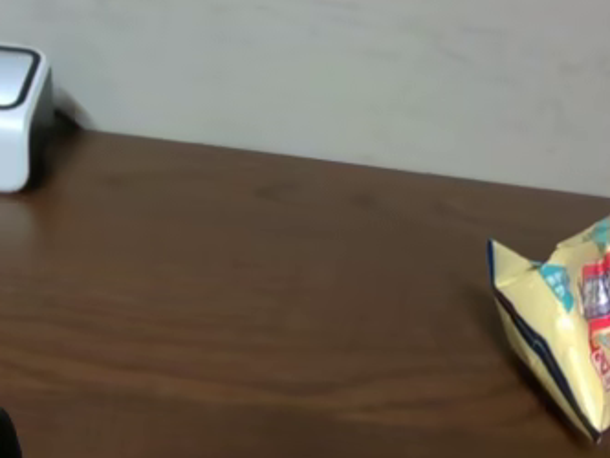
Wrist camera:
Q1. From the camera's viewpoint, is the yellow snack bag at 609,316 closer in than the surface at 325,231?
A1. Yep.

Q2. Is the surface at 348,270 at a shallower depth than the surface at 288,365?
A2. Nope.

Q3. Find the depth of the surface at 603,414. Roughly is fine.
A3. 0.31 m.

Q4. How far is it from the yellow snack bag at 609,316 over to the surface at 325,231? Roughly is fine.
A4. 0.21 m.

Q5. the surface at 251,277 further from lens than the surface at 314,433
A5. Yep.

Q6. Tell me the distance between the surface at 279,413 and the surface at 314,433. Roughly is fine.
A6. 0.02 m.

